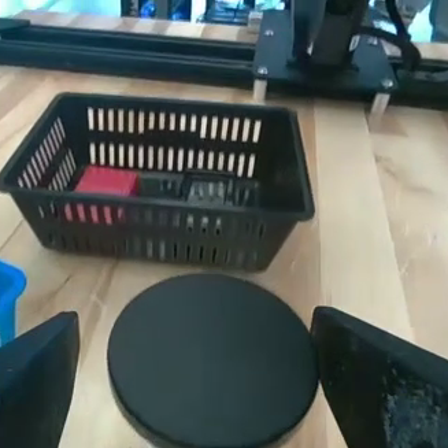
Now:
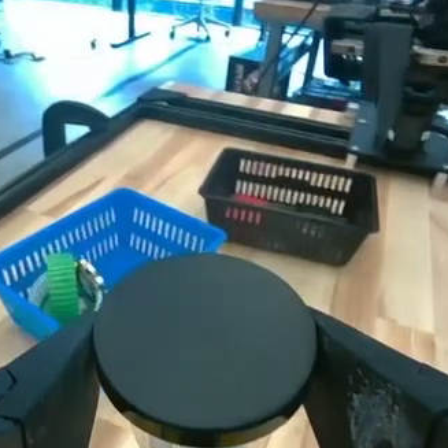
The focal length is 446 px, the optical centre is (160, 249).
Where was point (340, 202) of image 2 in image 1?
[248, 158]
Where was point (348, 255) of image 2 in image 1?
[269, 254]
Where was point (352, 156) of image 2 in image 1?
[261, 84]
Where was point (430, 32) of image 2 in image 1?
out of view
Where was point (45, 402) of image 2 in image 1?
on the gripper
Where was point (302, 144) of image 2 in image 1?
[191, 74]
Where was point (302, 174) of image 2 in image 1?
[185, 122]
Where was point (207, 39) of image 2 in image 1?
out of view
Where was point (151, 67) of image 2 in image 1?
[40, 7]
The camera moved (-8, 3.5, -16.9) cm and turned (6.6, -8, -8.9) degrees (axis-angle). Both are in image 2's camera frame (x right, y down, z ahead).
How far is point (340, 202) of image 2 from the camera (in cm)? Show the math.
Match in image 1: (248, 158)
Lens distortion: small
Without the rotation = (248, 158) rotated by (-6.6, 8, 8.9) degrees = (322, 228)
Shift in y = 228 - 202 = 26 px
Pixels from centre = 228 - 249 = -21 px
Depth = (focal length * move down - pixels from centre * move ahead) / shift = (446 * 3.5 - (-21) * (-16.9)) / 26 = (1561 - 354.9) / 26 = 1206.1 / 26 = 46.4 cm
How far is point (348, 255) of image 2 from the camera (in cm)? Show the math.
Match in image 1: (269, 254)
Lens distortion: small
Without the rotation = (269, 254) rotated by (-6.6, 8, 8.9) degrees = (333, 330)
Shift in y = 330 - 255 = 75 px
Pixels from centre = 330 - 249 = 81 px
Depth = (focal length * move down - pixels from centre * move ahead) / shift = (446 * 3.5 - 81 * (-16.9)) / 75 = (1561 - (-1368.9)) / 75 = 2929.9 / 75 = 39.1 cm
